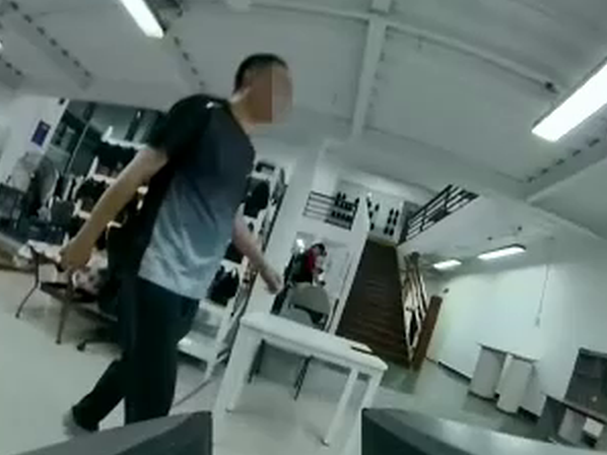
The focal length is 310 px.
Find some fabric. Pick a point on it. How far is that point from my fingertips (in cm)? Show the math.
Where the fingertips would meet: at (314, 406), depth ≈ 11.0 cm
Fabric: at (189, 208), depth ≈ 90.0 cm
Ahead = object depth - fingertip depth = 90.0 - 11.0 = 79.0 cm
Right of the fingertips ≈ -32.2 cm
Down from the fingertips ≈ -22.7 cm
Total distance = √(ahead² + right² + down²) = √(79.0² + (-32.2)² + (-22.7)²) = 88.3 cm
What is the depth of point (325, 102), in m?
2.894
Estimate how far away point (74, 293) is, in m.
2.159
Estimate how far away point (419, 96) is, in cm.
234.6
